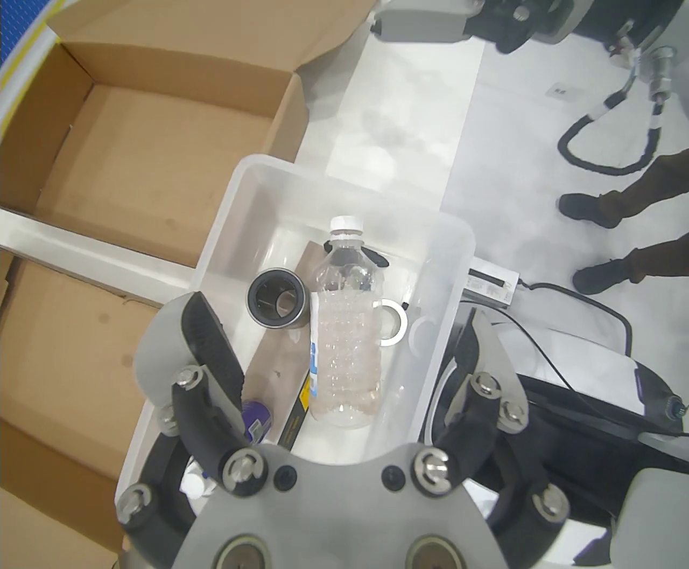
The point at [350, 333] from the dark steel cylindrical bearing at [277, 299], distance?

about 80mm

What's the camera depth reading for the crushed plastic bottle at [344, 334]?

about 206mm

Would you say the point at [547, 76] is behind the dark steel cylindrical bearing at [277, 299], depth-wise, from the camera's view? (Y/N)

Y

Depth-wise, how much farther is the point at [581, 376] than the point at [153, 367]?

about 533mm

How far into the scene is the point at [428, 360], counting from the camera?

about 201mm

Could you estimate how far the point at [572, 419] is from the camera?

about 630mm

